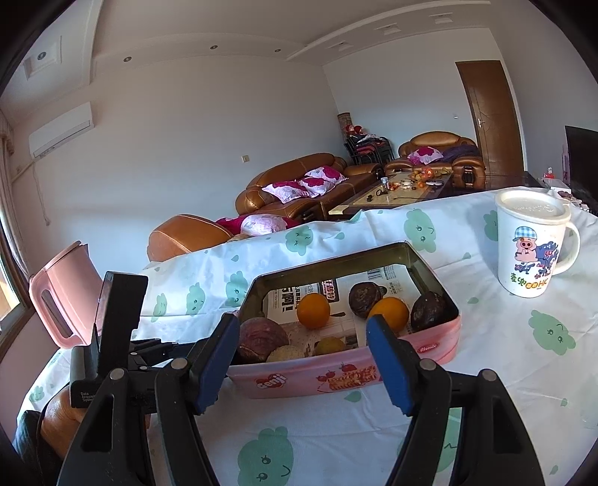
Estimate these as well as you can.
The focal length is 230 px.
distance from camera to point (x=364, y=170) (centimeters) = 328
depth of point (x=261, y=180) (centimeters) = 269
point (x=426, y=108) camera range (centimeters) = 293
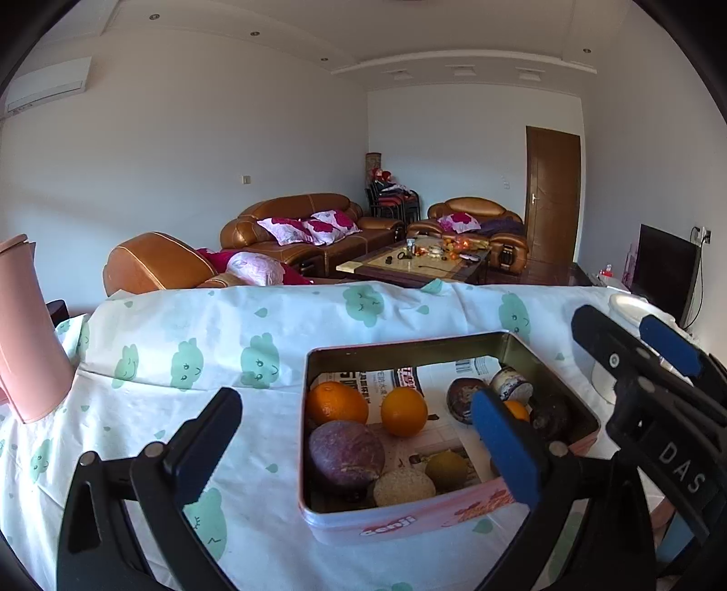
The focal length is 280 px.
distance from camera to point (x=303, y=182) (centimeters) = 316
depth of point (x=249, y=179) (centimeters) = 252
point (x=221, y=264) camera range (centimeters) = 130
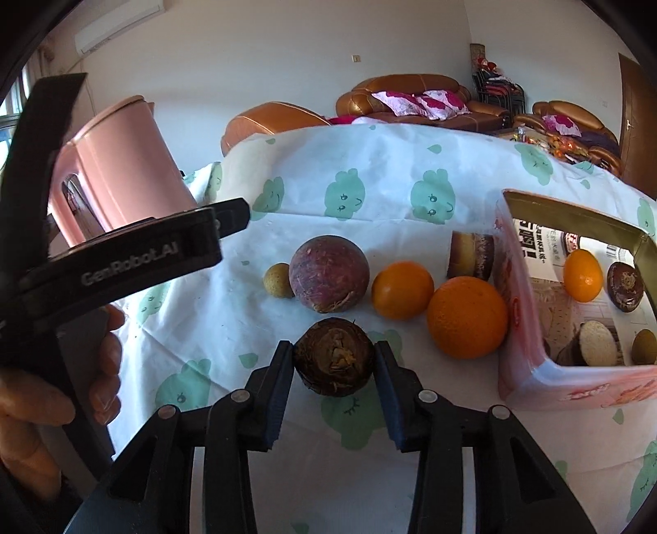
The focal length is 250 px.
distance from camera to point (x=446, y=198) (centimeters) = 21
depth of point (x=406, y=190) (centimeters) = 23
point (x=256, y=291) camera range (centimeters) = 19
